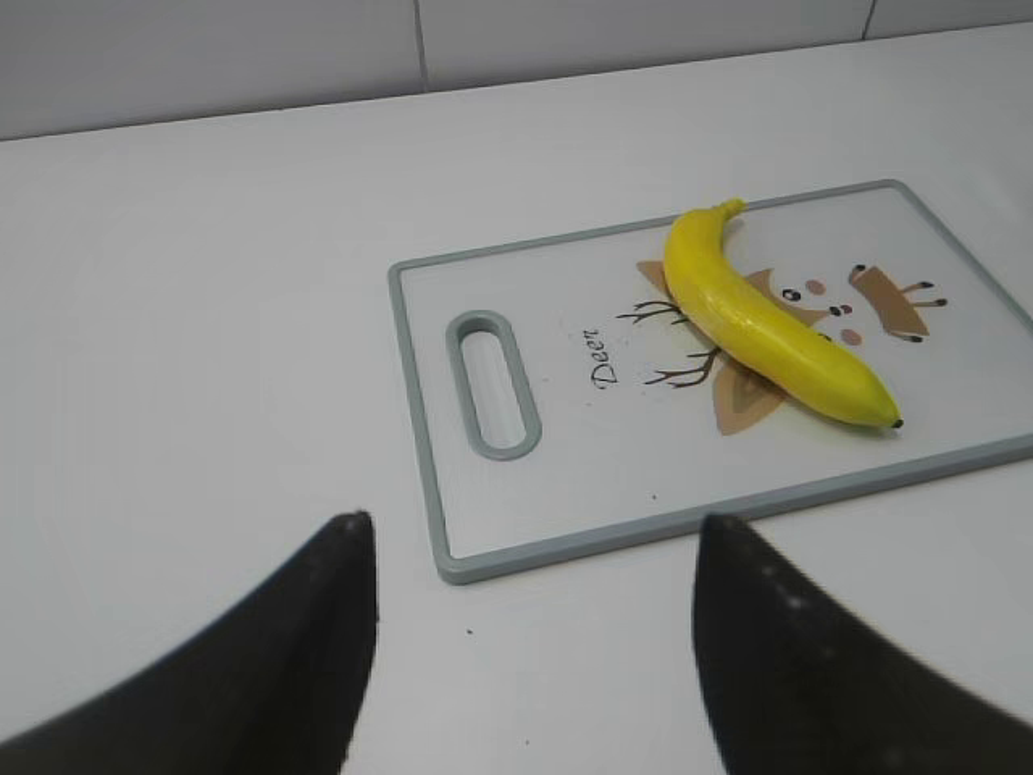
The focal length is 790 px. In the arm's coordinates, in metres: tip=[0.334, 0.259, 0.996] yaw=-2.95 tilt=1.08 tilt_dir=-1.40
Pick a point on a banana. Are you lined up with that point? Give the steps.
Banana: at (770, 320)
Where the gripper would land if lowered vertically: below the image
Gap right in the image ≈ 0.137 m
Gap up in the image ≈ 0.248 m
Image right, in the arm's axes = (cos(yaw), sin(yaw)) = (cos(-2.95), sin(-2.95)) = (-0.982, -0.190)
Image up, in the arm's axes = (-sin(yaw), cos(yaw)) = (0.190, -0.982)
Move = gap right · image right + gap up · image up = 0.137 · (-0.982, -0.190) + 0.248 · (0.190, -0.982) = (-0.087, -0.270) m
Target = tip + move = (0.334, 0.259) + (-0.087, -0.270) = (0.247, -0.011) m
Distance to move = √((-0.087)² + (-0.270)²) = 0.284 m
Lined up (within 0.02 m)? 0.284 ≥ 0.02, so no
